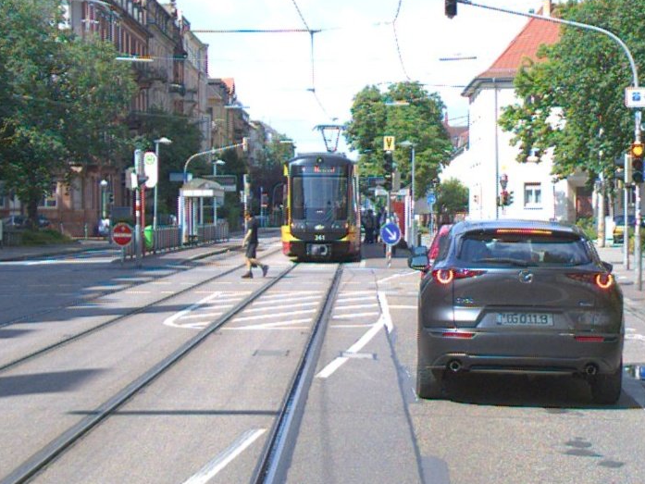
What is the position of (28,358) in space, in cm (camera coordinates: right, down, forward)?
(-321, 122, 1683)

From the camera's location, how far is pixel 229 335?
19.6 m

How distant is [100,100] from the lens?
7662cm

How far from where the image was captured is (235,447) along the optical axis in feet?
32.9

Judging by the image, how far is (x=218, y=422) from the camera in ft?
37.1

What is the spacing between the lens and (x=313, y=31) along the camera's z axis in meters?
35.8

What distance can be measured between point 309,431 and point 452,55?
57.3 metres

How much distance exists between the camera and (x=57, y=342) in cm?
1877

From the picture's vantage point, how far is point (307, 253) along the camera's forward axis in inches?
1910

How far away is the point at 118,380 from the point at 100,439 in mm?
3557

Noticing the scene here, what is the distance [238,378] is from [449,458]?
499 centimetres

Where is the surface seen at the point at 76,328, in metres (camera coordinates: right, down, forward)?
(-3.39, 1.14, 21.21)

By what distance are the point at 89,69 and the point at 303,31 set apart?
4249 cm

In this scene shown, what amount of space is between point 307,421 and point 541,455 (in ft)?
7.00

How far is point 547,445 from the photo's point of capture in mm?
10308

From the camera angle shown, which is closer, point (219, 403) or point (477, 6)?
point (219, 403)

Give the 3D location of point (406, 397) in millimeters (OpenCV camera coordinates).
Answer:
(734, 1293, 13013)

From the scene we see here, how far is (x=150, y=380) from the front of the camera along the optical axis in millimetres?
14356

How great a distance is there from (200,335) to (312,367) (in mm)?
4861
